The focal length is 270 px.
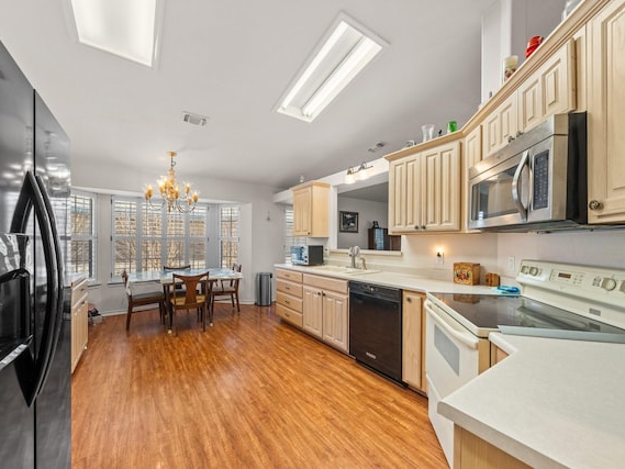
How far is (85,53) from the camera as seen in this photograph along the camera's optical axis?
193 centimetres

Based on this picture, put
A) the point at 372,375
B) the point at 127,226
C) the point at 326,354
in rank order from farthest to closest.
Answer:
1. the point at 127,226
2. the point at 326,354
3. the point at 372,375

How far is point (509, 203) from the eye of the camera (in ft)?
5.02

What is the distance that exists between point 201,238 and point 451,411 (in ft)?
17.8

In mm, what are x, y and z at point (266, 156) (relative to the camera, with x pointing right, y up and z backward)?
(-730, 1220, -4137)

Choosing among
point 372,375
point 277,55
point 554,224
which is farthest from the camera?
point 372,375

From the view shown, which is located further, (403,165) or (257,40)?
(403,165)

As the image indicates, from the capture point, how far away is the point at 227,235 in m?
5.59

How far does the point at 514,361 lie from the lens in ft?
2.82

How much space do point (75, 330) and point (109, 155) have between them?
2519 mm

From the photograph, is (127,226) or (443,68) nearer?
(443,68)

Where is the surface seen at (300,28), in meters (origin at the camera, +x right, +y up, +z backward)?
(-0.09, 1.45, -1.87)

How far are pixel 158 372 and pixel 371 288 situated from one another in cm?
217

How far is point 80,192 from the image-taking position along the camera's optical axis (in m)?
4.14

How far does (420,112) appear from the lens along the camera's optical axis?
2952mm

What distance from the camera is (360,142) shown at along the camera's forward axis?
3677mm

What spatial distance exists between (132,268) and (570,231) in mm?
5684

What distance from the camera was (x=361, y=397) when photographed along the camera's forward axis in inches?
84.3

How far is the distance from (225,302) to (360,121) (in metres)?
4.17

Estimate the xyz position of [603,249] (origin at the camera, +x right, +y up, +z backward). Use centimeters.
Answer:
(147, -8, -140)

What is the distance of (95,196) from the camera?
4.32m

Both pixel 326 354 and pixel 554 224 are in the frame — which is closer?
pixel 554 224

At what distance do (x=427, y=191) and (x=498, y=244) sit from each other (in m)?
0.72
